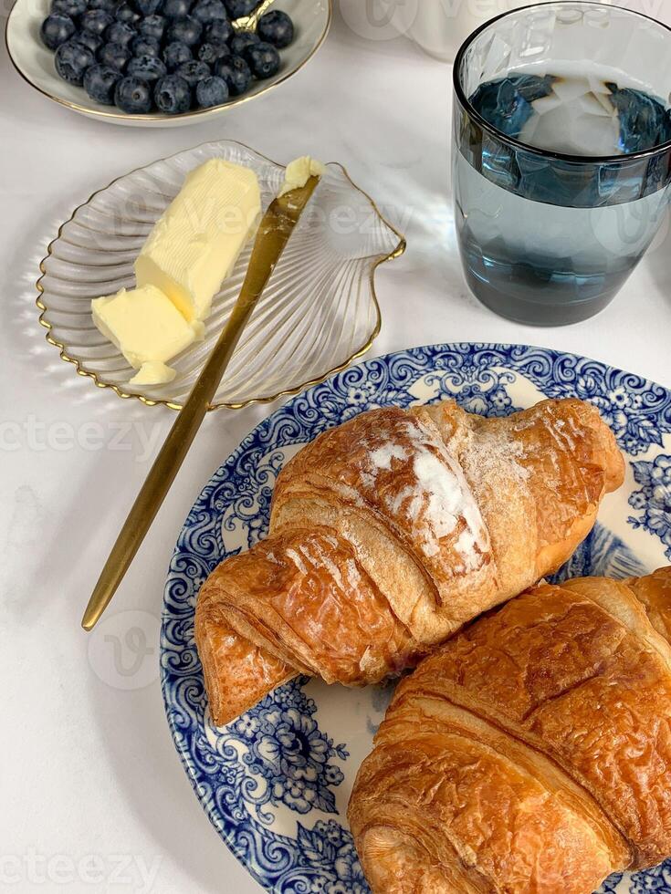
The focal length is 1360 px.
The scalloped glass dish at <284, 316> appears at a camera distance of 44.7 centimeters.
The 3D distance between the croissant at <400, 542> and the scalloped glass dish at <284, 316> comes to 12.3 centimeters.
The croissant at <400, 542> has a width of 6.1 centimeters.
